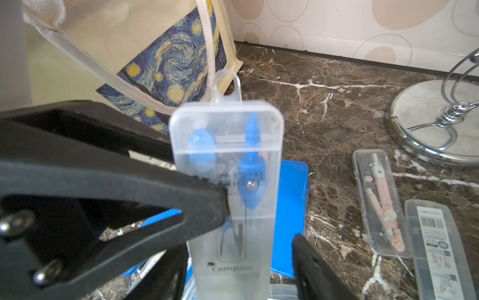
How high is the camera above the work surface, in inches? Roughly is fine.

12 inches

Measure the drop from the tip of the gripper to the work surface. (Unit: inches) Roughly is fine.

8 inches

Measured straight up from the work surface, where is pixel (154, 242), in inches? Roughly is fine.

9 inches

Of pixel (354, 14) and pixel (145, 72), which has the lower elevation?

pixel (354, 14)

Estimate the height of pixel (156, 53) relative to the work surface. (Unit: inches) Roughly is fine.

7 inches

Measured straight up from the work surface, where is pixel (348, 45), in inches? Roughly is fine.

0 inches

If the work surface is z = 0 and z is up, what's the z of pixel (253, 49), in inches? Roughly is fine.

0 inches

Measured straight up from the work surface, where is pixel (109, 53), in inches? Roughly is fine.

9 inches

